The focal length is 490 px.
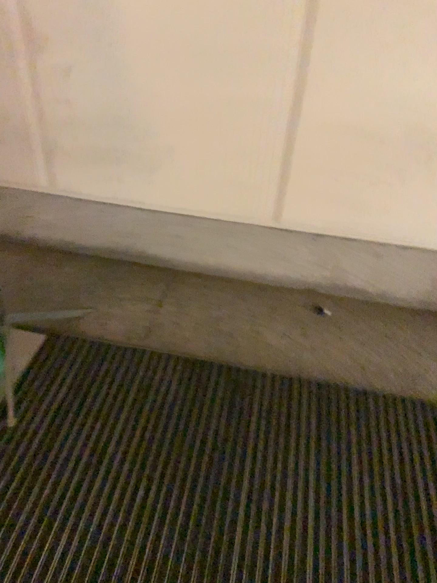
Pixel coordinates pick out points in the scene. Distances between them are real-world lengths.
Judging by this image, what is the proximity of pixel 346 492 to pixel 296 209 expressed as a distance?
3.28 ft

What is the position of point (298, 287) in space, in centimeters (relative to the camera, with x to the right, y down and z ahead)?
(34, 1, 208)

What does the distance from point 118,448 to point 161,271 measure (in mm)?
860

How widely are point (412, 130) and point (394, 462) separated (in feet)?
3.48

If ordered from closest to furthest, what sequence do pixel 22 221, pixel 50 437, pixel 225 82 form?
pixel 50 437
pixel 225 82
pixel 22 221

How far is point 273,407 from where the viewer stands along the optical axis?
63.9 inches

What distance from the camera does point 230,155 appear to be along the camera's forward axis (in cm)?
176

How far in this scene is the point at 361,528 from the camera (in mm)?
1327

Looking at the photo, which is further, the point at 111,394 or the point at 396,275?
the point at 396,275

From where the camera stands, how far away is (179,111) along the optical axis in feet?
5.50

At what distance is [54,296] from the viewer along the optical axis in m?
1.96

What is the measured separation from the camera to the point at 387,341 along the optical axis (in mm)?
1866

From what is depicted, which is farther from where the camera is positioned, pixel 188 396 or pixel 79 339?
pixel 79 339

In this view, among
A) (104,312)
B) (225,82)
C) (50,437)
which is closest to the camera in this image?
(50,437)

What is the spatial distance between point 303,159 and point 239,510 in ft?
3.80

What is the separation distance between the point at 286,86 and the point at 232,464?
3.93 feet

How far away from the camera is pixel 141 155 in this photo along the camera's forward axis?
1804 mm

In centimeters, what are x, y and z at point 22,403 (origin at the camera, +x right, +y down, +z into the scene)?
(-63, 38, 157)

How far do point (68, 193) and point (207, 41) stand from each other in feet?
2.69

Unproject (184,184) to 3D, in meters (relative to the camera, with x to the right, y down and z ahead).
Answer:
(-0.13, -0.38, 1.86)

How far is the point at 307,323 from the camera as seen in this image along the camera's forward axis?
1.92m

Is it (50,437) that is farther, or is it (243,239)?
(243,239)

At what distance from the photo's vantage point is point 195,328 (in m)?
1.87
